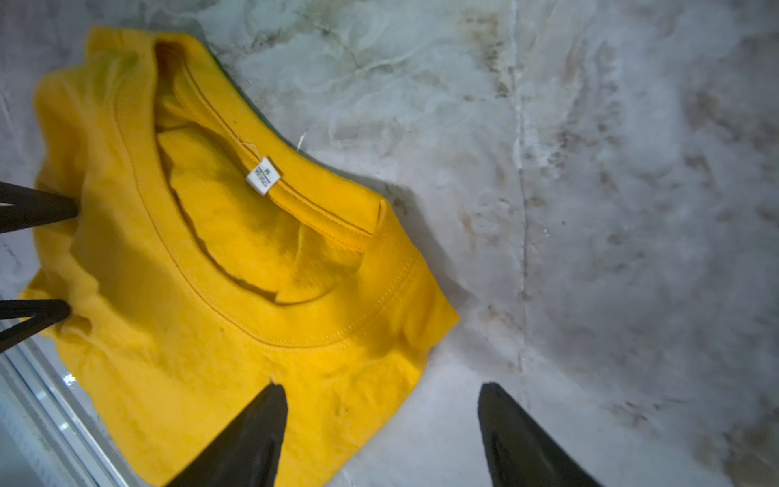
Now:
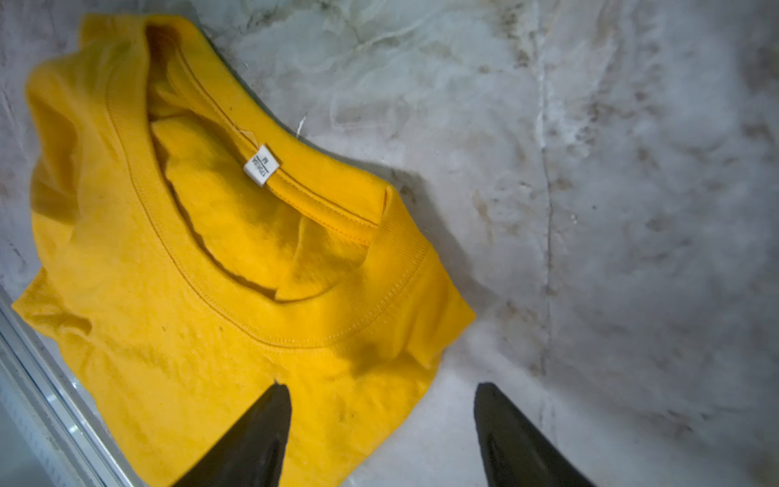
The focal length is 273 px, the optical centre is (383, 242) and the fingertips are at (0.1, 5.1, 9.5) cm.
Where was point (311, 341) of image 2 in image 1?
[309, 341]
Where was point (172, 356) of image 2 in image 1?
[173, 355]
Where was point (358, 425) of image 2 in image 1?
[351, 419]
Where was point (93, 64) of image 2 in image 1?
[103, 76]
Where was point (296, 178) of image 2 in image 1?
[296, 189]
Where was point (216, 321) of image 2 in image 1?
[218, 322]
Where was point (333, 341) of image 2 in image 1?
[330, 341]
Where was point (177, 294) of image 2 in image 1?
[180, 296]
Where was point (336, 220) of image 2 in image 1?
[333, 229]
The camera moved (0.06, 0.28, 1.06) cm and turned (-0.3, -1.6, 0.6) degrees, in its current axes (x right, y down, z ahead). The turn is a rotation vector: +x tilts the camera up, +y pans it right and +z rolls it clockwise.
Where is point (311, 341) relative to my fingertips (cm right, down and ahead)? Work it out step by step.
In image 1: (309, 341)
Lens distortion: small
Corrected for the turn = (309, 341) rotated by (0.3, 1.6, -0.6) degrees = (318, 339)
Parallax in x = 318 - 311 = 7 px, too small to triangulate
Estimated depth ~ 11.7 cm
Right of the camera ~ -3.1 cm
Down from the camera ~ 4.0 cm
Offset = (right, down, depth) - fingertips = (-3.1, 4.0, 11.7) - (0.1, 5.1, 9.5) = (-3.2, -1.1, 2.2) cm
Between the fingers? no
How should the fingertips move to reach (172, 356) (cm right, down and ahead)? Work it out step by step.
In image 1: (173, 355)
Lens distortion: small
Corrected for the turn = (173, 355) rotated by (0.3, 1.6, -0.6) degrees = (186, 353)
Parallax in x = 186 - 172 = 14 px
Pixels from centre = 186 - 383 = -197 px
Depth = (focal length * move right - pixels from centre * move ahead) / parallax = (273 * 0.06 - (-197) * 1.06) / 14 = (16.38 - (-208.82)) / 14 = 225.2 / 14 = 16.1 cm
Right of the camera ~ -12.5 cm
Down from the camera ~ 6.3 cm
Offset = (right, down, depth) - fingertips = (-12.5, 6.3, 16.1) - (0.1, 5.1, 9.5) = (-12.6, 1.2, 6.6) cm
Between the fingers? no
